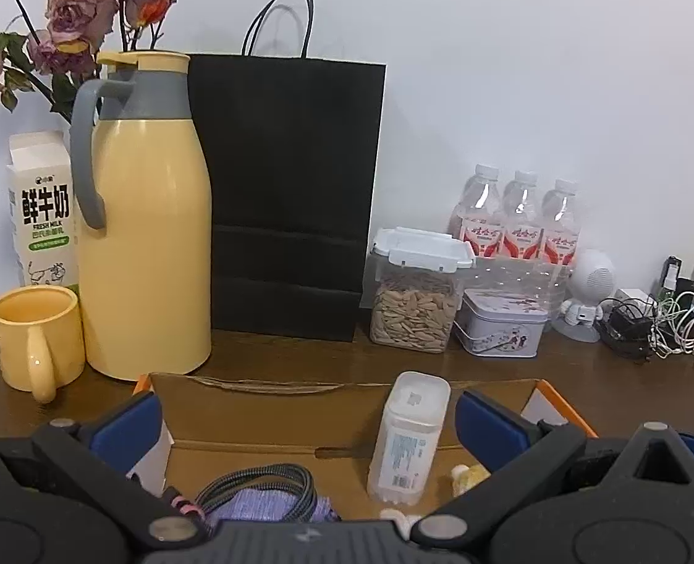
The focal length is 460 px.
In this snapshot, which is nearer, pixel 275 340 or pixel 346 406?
pixel 346 406

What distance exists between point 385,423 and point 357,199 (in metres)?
0.284

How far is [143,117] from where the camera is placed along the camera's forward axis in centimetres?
35.6

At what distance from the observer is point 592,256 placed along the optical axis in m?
0.625

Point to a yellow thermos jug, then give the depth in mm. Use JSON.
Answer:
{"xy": [143, 220], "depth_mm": 369}

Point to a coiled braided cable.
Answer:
(264, 482)

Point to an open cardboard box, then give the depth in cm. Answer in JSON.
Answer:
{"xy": [250, 412], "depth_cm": 33.8}

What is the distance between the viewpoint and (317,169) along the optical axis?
50.2 centimetres

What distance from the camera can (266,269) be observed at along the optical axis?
535 millimetres

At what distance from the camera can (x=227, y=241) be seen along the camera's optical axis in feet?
1.720

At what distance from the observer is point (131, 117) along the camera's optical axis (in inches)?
13.85

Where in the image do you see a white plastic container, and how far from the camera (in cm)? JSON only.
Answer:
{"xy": [408, 445], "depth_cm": 29.2}

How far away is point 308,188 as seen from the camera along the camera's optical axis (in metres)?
0.509

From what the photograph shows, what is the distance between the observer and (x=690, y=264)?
0.688 meters

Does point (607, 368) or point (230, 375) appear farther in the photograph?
point (607, 368)

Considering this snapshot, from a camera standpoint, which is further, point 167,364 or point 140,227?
point 167,364

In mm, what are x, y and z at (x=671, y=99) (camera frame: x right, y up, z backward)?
(549, 300, -585)

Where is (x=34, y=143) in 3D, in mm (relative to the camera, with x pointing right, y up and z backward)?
(-353, 160, -422)

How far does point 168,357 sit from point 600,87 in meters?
0.690

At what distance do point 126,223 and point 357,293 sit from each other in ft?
0.912

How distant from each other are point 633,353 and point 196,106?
2.277ft
